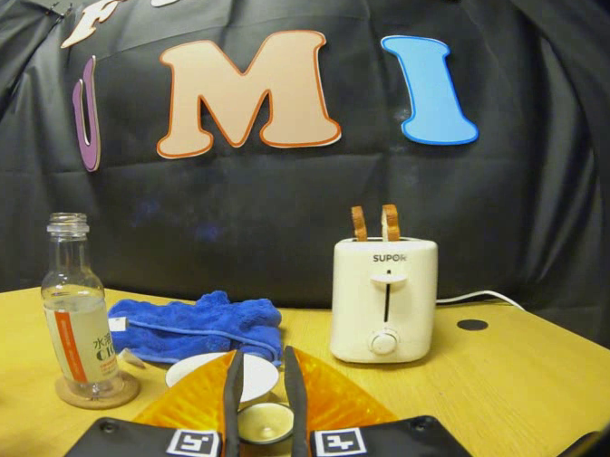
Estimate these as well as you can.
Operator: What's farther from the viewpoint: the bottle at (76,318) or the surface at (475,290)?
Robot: the surface at (475,290)
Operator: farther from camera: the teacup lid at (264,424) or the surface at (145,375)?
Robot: the surface at (145,375)
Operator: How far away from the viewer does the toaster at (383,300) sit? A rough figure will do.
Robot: approx. 31 centimetres
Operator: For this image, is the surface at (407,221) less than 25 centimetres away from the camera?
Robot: no
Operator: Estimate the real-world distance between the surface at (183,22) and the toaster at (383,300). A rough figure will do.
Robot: approx. 84 centimetres
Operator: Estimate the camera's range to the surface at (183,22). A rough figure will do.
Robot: approx. 53 centimetres
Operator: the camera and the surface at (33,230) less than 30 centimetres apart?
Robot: no
